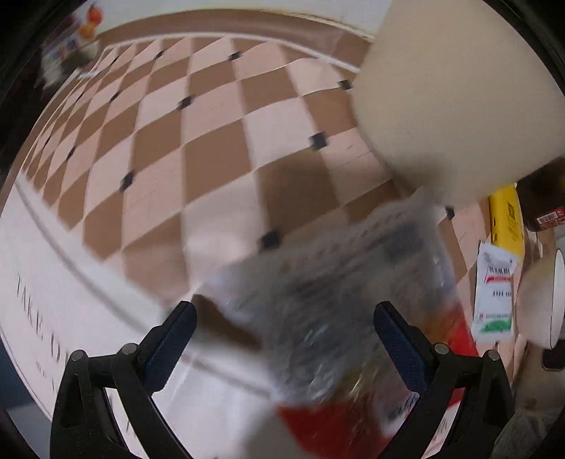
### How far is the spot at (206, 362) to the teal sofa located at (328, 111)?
I can't answer that: there isn't a teal sofa in the photo.

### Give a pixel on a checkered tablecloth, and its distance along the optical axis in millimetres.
(170, 148), 153 mm

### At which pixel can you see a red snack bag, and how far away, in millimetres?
(328, 420), 100 mm

